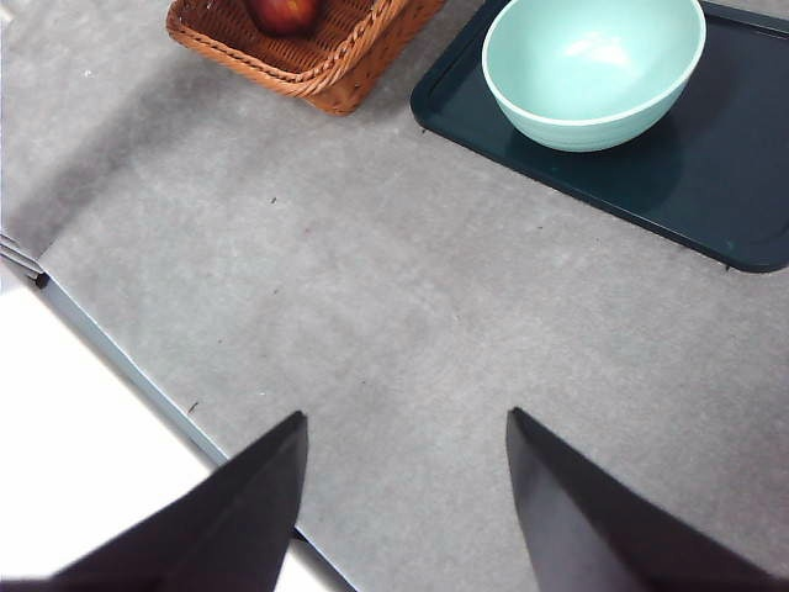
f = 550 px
### I'm aiming for the dark tray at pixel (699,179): left or right from here?
right

### sideways and vertical correction to aim the gripper at the woven basket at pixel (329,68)? Answer in mm.
49 to the left / 78 up

### Is the pale green bowl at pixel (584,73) left or right of the gripper, and by how much? Answer in mm.
120 to the right

### What's the camera depth reading for the woven basket? Answer in mm. Just the number.
365

### To center the gripper's aim on the pale green bowl, which vertical direction in the camera picture?
up

